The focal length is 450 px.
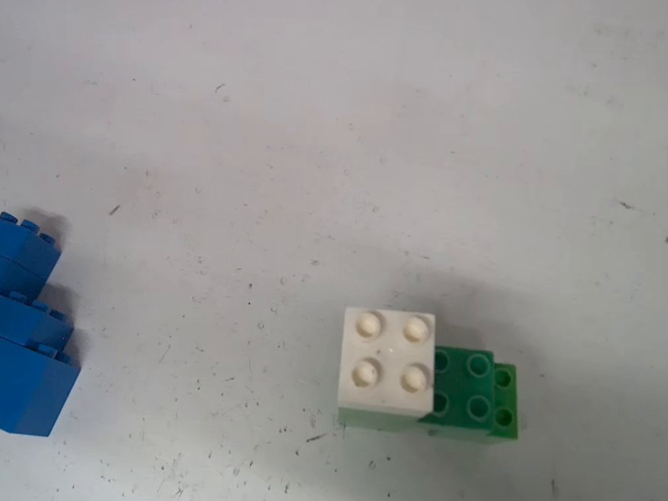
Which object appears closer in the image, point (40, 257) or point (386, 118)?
point (40, 257)

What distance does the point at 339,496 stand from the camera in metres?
0.219

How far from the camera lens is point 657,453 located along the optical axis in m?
0.228

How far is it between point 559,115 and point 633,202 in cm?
7.0

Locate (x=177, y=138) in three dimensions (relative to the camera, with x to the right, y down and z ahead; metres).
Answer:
(-0.109, -0.071, 0.312)

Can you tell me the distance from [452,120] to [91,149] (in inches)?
9.76

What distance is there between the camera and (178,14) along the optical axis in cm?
35.9

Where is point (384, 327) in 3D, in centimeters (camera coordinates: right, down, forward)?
(1.7, 2.6, 15.7)

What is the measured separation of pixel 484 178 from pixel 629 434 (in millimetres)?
155

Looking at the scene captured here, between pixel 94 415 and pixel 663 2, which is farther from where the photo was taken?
pixel 663 2

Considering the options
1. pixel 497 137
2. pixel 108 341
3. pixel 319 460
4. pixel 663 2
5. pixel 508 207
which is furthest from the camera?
pixel 663 2

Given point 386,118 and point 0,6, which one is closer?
point 386,118

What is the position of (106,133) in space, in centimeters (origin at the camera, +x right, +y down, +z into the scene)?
(-16.1, -7.6, 31.5)

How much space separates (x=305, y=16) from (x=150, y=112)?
0.440ft

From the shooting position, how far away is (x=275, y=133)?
12.29 inches

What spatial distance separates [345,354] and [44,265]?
21.6cm

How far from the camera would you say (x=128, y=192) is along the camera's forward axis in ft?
0.968

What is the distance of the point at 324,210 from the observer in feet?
0.943

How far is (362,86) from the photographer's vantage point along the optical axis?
12.87 inches

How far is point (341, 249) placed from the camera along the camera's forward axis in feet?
0.906

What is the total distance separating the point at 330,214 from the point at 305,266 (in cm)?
3.6

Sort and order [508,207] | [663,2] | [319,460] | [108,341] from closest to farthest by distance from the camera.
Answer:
1. [319,460]
2. [108,341]
3. [508,207]
4. [663,2]

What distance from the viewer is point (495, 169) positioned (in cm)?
29.8
